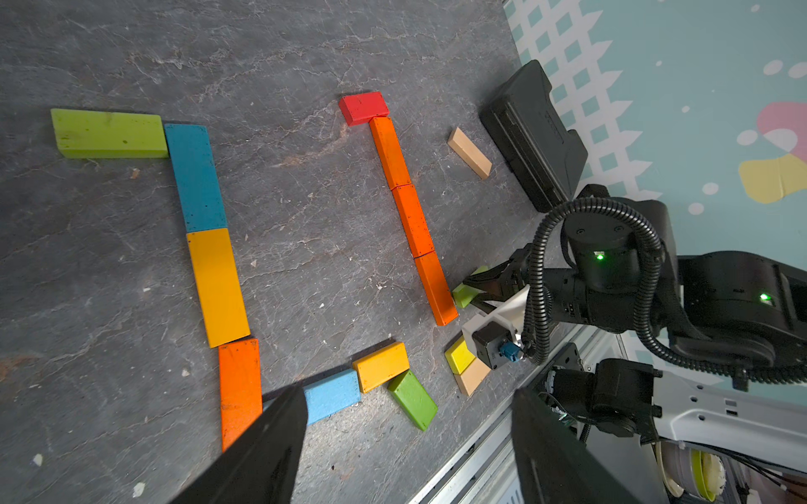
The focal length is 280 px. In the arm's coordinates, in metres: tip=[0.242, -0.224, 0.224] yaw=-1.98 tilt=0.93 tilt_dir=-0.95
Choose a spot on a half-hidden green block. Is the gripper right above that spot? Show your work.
Half-hidden green block: pixel (93, 135)
Spot straight below the gripper: (279, 359)
Gap right in the image ≈ -0.151 m
Gap up in the image ≈ 0.154 m
Image right, in the arm's axes = (cos(yaw), sin(yaw)) = (cos(-1.98), sin(-1.98)) = (-0.398, -0.917)
Image up, in the arm's axes = (-sin(yaw), cos(yaw)) = (0.917, -0.398)
Move = gap right * image right + gap up * image up = -0.151 * (-0.398, -0.917) + 0.154 * (0.917, -0.398) = (0.201, 0.077) m
New position = tip + move = (0.242, -0.224) + (0.201, 0.077) = (0.443, -0.147) m
Distance to move = sqrt(0.201^2 + 0.077^2) = 0.215 m
Lined up (within 0.02 m)? 0.215 >= 0.02, so no
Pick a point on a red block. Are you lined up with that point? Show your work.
Red block: pixel (362, 107)
Spot straight below the gripper: (279, 359)
Gap right in the image ≈ 0.062 m
Gap up in the image ≈ 0.277 m
Image right, in the arm's axes = (cos(yaw), sin(yaw)) = (cos(-1.98), sin(-1.98)) = (-0.398, -0.917)
Image up, in the arm's axes = (-sin(yaw), cos(yaw)) = (0.917, -0.398)
Move = gap right * image right + gap up * image up = 0.062 * (-0.398, -0.917) + 0.277 * (0.917, -0.398) = (0.229, -0.167) m
New position = tip + move = (0.242, -0.224) + (0.229, -0.167) = (0.471, -0.391) m
Distance to move = sqrt(0.229^2 + (-0.167)^2) = 0.283 m
Lined up (within 0.02 m)? 0.283 >= 0.02, so no
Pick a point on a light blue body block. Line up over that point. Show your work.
Light blue body block: pixel (189, 140)
Spot straight below the gripper: (279, 359)
Gap right in the image ≈ -0.097 m
Gap up in the image ≈ 0.171 m
Image right, in the arm's axes = (cos(yaw), sin(yaw)) = (cos(-1.98), sin(-1.98)) = (-0.398, -0.917)
Image up, in the arm's axes = (-sin(yaw), cos(yaw)) = (0.917, -0.398)
Move = gap right * image right + gap up * image up = -0.097 * (-0.398, -0.917) + 0.171 * (0.917, -0.398) = (0.195, 0.021) m
New position = tip + move = (0.242, -0.224) + (0.195, 0.021) = (0.437, -0.203) m
Distance to move = sqrt(0.195^2 + 0.021^2) = 0.196 m
Lined up to begin with (within 0.02 m)? 0.196 >= 0.02, so no
